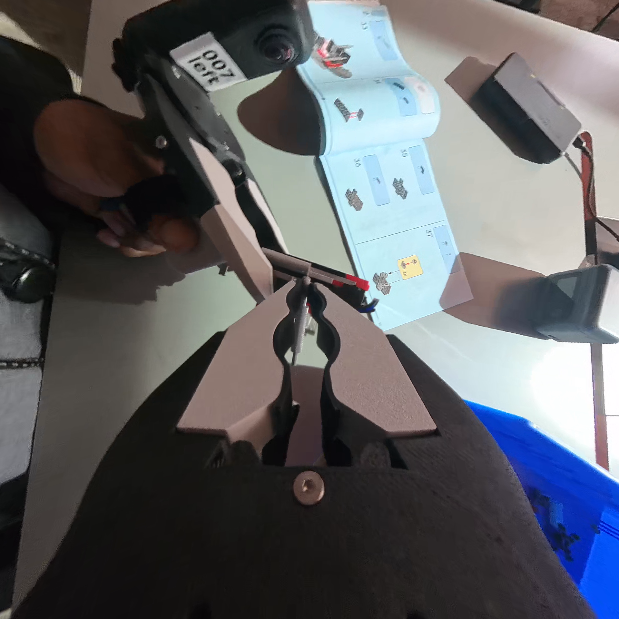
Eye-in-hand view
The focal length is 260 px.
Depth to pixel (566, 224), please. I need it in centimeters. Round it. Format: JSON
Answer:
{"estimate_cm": 33}
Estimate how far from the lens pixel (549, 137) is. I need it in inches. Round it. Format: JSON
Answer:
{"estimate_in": 12}
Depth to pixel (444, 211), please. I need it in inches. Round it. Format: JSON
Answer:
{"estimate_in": 12}
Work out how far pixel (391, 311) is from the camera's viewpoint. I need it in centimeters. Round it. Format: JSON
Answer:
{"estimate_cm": 28}
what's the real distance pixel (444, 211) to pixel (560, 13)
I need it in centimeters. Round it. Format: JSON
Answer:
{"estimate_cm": 236}
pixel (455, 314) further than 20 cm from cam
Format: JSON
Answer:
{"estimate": true}
